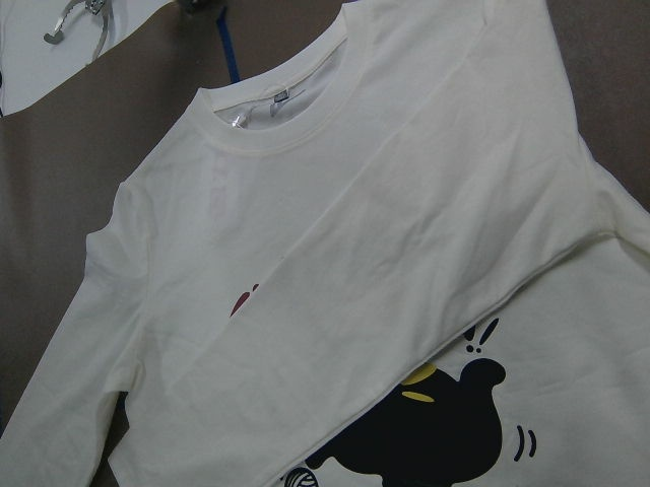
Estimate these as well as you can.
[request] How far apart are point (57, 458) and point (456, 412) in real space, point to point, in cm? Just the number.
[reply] 40.9
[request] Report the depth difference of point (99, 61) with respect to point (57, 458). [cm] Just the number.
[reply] 8.4
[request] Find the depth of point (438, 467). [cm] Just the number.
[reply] 32.2
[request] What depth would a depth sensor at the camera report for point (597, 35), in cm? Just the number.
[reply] 32.9
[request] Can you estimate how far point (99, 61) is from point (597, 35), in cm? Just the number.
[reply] 52.3
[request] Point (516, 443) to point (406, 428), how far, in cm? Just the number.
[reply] 7.3
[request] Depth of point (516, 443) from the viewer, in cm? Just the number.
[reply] 30.5
